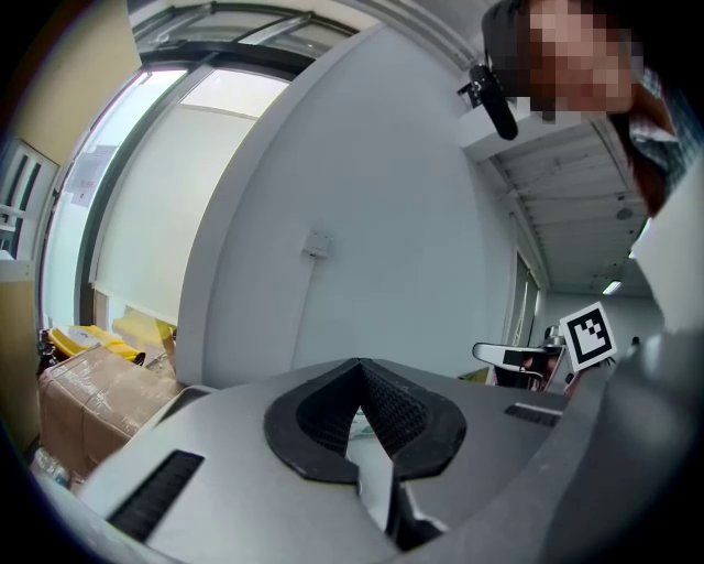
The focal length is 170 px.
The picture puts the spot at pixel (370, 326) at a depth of 24.8 inches.
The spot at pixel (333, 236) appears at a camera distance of 22.1 inches.
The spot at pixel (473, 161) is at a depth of 40.3 inches.
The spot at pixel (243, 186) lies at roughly 16.3 inches from the camera.
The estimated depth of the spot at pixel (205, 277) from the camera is 14.8 inches.
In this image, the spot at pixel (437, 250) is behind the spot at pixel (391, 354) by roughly 4.4 inches.
